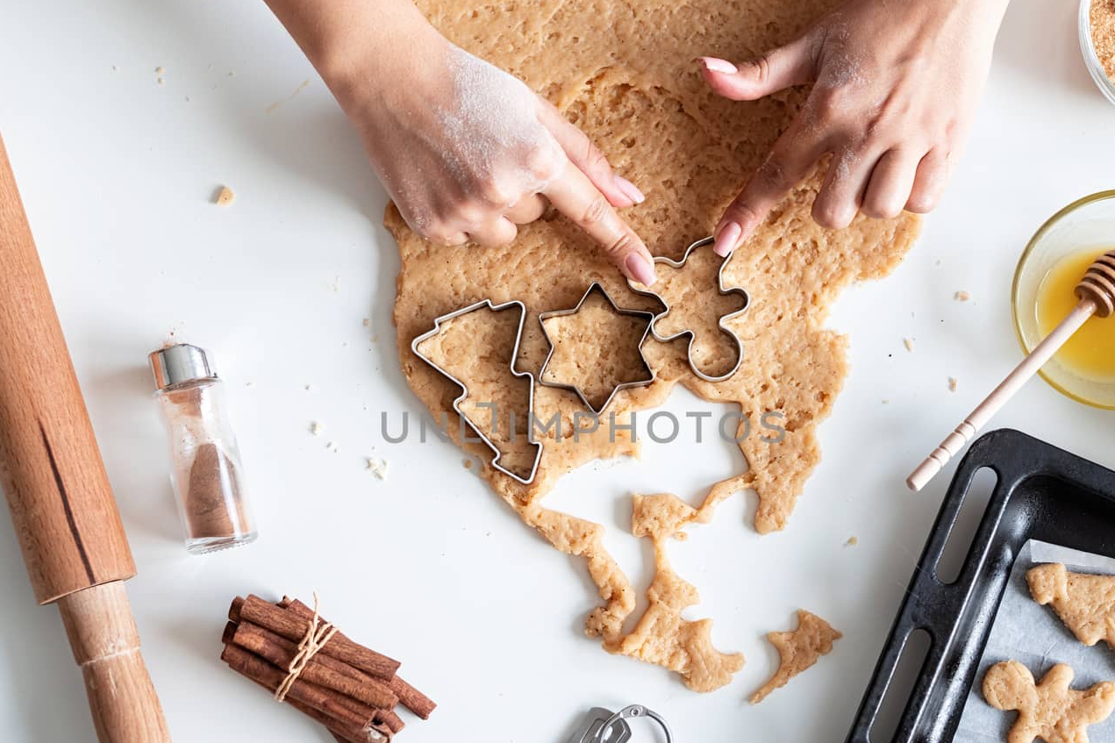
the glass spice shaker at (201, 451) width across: 3.2 cm
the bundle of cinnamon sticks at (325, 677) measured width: 3.9 cm
